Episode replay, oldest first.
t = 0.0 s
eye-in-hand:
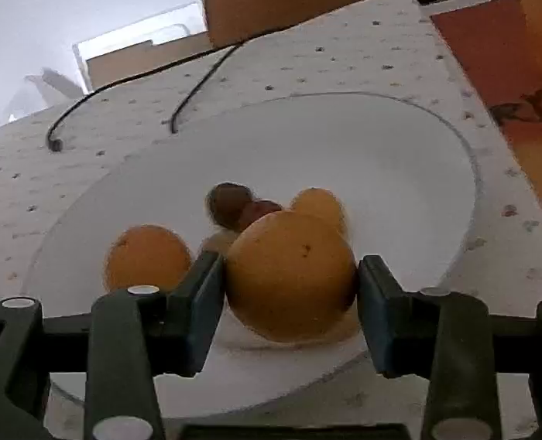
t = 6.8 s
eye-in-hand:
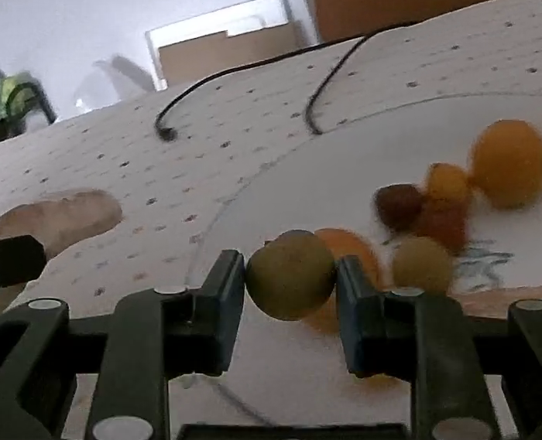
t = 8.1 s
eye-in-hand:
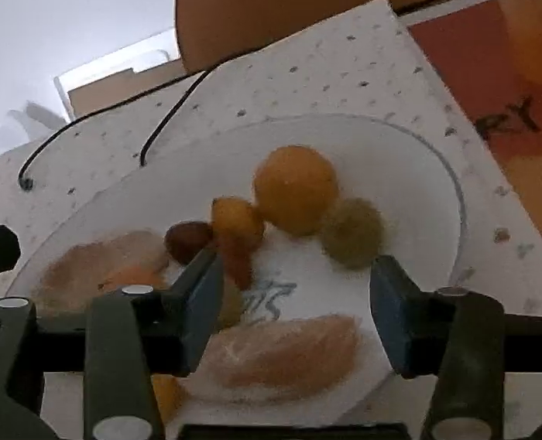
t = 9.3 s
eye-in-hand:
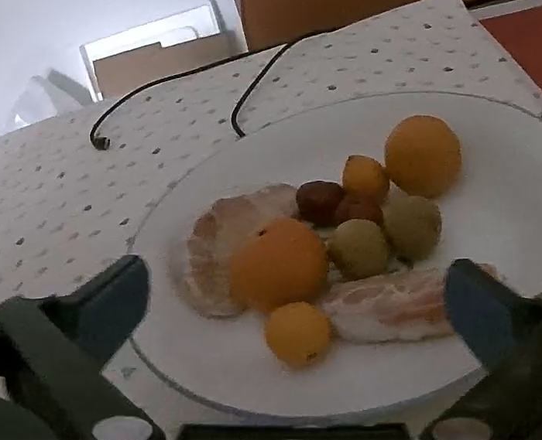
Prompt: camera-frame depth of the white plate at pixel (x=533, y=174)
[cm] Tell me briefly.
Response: Approximately 23.5 cm.

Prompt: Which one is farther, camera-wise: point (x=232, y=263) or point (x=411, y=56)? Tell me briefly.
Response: point (x=411, y=56)

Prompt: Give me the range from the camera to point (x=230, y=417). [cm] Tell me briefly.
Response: I'd say 22.3 cm.

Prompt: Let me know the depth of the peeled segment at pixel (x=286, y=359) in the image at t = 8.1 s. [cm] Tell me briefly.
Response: Approximately 18.6 cm.

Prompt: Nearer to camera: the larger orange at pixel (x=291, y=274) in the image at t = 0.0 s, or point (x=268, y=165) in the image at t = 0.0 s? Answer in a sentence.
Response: The larger orange at pixel (x=291, y=274) in the image at t = 0.0 s is nearer the lens.

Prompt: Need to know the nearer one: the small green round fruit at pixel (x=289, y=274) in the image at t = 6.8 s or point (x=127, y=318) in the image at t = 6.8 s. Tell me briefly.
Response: Point (x=127, y=318) in the image at t = 6.8 s, I think.

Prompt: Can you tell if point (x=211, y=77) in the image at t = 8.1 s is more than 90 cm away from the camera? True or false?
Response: false

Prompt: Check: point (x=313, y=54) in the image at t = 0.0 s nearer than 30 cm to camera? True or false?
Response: false

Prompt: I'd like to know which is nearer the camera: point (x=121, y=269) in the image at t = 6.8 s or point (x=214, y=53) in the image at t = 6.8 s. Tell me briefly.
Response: Looks like point (x=121, y=269) in the image at t = 6.8 s.

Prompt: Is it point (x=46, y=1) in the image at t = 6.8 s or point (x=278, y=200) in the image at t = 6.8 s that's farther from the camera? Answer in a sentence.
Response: Point (x=46, y=1) in the image at t = 6.8 s lies farther out.

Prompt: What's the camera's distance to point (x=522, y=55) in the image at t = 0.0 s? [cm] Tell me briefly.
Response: I'd estimate 35.5 cm.

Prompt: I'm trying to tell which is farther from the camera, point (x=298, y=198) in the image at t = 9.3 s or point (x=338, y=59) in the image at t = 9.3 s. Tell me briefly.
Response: Point (x=338, y=59) in the image at t = 9.3 s, I'd say.

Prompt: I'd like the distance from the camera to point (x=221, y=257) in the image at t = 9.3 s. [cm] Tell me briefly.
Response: 26.2 cm or so.

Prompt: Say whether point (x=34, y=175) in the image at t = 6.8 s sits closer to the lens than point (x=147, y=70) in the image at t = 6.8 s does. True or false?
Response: true

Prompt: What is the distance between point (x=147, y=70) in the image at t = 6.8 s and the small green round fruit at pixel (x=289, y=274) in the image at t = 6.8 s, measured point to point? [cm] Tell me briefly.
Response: About 180.7 cm apart.

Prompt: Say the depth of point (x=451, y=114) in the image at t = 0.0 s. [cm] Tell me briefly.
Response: Somewhere near 31.4 cm.

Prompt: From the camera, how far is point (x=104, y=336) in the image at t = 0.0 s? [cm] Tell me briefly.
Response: It's about 8.4 cm away.

